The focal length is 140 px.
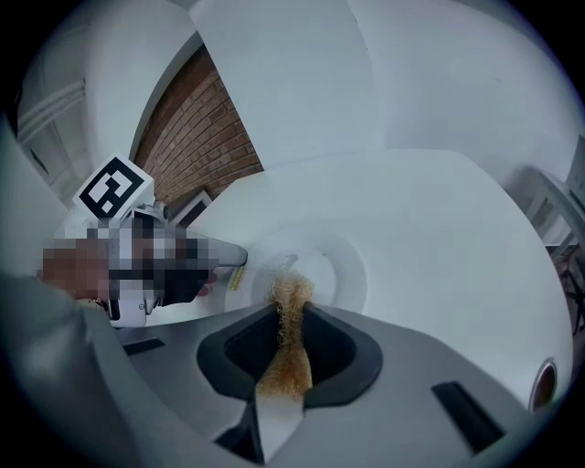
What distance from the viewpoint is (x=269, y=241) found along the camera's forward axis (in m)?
0.196

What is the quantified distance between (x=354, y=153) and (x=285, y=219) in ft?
0.979

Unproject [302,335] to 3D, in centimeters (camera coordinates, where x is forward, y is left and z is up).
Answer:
(9.3, -0.6, -7.8)

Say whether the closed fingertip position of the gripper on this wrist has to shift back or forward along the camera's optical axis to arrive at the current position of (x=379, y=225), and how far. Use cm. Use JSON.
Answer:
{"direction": "forward", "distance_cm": 5.8}

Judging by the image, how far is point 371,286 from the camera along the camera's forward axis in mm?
124

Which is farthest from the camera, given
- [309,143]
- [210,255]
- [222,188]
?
[222,188]

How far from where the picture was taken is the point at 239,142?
60.4 centimetres

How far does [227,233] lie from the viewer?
274 mm

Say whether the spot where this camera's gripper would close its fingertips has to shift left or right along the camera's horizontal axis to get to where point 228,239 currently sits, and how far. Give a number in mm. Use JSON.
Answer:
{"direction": "left", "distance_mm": 125}

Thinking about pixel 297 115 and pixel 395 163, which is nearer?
pixel 395 163

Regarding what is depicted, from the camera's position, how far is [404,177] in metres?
0.207

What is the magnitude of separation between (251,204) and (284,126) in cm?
26.0

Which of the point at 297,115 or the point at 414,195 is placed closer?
the point at 414,195

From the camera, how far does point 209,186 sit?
35.84 inches

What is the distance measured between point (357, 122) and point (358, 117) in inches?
0.58

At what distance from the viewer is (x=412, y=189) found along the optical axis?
0.595 feet

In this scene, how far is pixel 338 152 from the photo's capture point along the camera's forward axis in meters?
0.361

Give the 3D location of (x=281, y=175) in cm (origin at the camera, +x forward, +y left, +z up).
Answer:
(38.6, 3.7, 17.4)

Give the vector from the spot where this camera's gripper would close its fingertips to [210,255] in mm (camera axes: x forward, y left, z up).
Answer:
(23, 80, 32)

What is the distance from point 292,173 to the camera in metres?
0.371

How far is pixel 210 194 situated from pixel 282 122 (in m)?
0.886

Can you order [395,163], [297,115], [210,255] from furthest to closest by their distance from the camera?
1. [297,115]
2. [395,163]
3. [210,255]

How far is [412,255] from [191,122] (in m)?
1.065

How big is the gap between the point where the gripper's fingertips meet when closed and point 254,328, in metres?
0.040

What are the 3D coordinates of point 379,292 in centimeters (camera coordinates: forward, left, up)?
(11.7, -8.3, -5.7)

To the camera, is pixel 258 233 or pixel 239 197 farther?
pixel 239 197

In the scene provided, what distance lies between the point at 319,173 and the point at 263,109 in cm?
26.9
